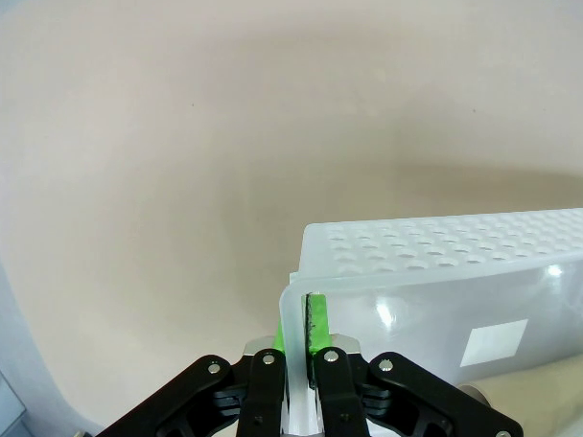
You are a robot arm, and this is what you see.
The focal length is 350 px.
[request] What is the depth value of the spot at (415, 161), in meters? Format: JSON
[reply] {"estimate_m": 0.207}
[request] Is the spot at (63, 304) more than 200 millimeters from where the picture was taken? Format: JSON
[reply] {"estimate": true}
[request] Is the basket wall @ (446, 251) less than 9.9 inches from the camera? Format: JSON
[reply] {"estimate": true}
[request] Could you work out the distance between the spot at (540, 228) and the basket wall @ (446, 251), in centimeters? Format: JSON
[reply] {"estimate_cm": 5.7}
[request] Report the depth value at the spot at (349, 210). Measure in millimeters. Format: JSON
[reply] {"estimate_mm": 227}
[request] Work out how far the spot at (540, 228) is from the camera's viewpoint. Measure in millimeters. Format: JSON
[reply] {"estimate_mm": 129}
